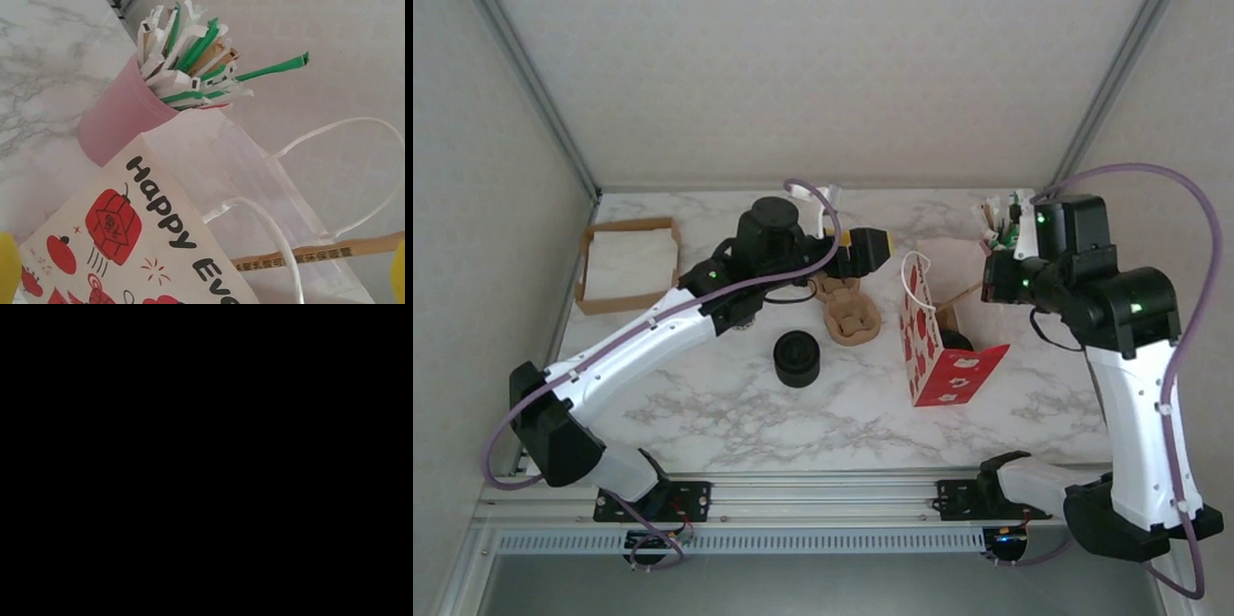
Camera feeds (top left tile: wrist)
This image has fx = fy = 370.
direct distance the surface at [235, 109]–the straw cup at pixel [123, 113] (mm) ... 305
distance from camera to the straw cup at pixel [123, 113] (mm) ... 455
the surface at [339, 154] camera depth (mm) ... 622
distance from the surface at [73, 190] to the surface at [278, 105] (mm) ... 376
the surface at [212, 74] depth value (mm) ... 448
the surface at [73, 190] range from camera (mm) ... 476
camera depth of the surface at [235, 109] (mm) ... 712
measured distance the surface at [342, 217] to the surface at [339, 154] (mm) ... 115
